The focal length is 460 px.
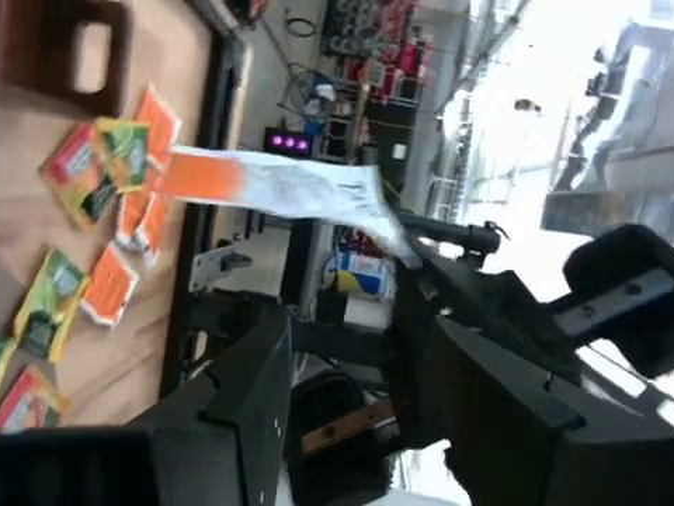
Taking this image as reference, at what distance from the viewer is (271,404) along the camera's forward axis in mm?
80

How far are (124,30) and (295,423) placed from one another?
0.799ft

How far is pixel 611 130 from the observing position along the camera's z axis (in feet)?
11.171

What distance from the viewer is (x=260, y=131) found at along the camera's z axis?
146.21 inches

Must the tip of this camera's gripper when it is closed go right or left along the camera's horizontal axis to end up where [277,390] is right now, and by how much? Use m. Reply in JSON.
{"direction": "left", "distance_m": 0.019}

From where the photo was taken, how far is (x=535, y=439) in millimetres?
64

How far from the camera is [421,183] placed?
14.724ft

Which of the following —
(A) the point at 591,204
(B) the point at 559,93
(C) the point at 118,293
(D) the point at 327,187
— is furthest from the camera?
(B) the point at 559,93

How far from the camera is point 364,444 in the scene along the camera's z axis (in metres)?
0.205

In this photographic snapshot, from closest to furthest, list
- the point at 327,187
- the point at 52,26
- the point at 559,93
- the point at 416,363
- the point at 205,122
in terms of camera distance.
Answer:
the point at 327,187, the point at 416,363, the point at 52,26, the point at 205,122, the point at 559,93

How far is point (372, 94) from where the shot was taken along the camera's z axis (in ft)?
14.364

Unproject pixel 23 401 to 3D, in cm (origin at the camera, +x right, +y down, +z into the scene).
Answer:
(-23.3, 11.0, 32.7)

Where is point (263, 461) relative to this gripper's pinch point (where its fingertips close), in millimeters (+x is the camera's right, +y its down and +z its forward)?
(-20, 15, -33)

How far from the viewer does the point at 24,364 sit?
0.322m

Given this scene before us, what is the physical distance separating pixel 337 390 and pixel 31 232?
0.799 ft

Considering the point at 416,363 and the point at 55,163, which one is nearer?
the point at 416,363

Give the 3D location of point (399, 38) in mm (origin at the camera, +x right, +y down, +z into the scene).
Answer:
(575, -1984, 4230)

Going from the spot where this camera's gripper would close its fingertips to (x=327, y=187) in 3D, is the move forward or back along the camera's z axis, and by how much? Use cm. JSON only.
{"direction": "forward", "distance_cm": 3.2}

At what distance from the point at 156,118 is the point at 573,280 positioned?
0.415 m

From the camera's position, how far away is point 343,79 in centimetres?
436.6

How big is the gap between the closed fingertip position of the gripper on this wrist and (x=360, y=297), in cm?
120.7

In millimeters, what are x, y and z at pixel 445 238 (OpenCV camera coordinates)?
(247, -34, 1046)

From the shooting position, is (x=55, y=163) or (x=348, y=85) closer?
(x=55, y=163)

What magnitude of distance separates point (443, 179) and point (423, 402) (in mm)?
4419

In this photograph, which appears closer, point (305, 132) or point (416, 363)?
point (416, 363)

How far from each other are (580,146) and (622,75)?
55.6cm
